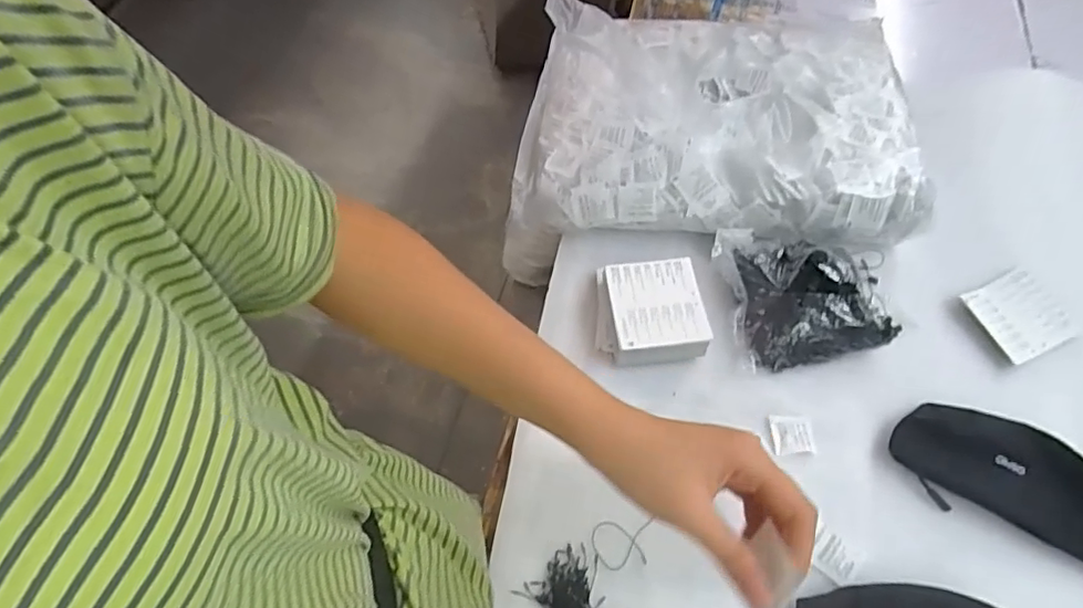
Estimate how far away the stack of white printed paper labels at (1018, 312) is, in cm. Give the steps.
Opposite edges: (988, 281), (1048, 353)
Real size ≈ 10.1 cm
Size in the image = √((1048 − 988)² + (353 − 281)²) = 94 px
Focal length ≈ 630 px
Distance from the camera = focal length × real size / size in the image = 630 × 10.1 / 94 = 67.7 cm
